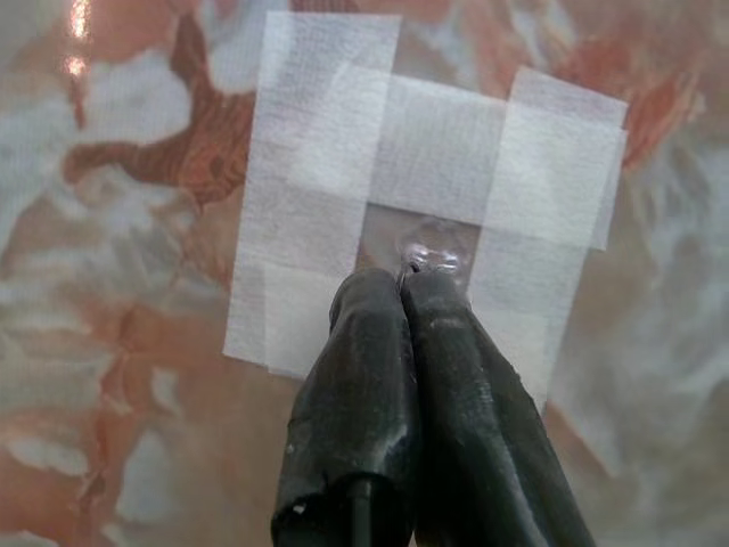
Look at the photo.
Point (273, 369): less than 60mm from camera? no
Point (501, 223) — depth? 132mm
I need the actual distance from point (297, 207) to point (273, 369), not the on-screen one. 50mm
